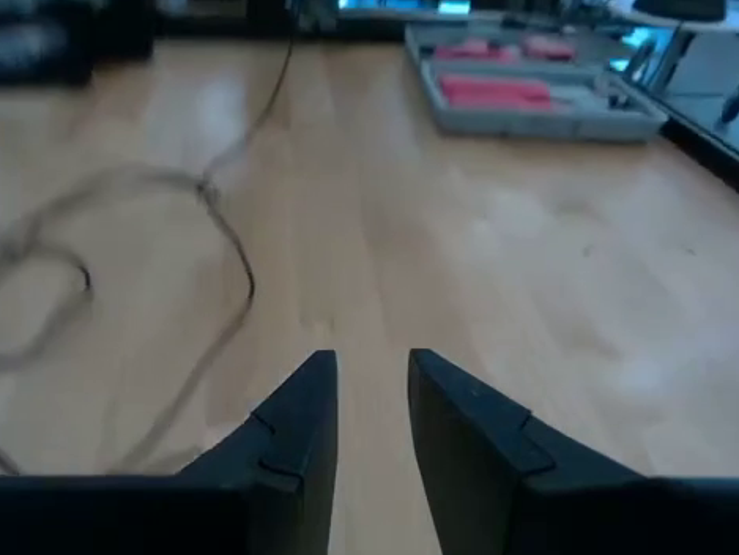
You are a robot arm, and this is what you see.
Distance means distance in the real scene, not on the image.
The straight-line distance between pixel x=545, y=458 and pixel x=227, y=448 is 39 millimetres.
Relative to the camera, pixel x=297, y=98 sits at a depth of 493 millimetres.
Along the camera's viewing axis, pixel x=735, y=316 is 303 millimetres out.
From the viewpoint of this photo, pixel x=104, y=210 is 320 millimetres away.
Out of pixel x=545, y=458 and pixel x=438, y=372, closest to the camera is pixel x=545, y=458.
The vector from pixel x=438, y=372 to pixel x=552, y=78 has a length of 525 millimetres.
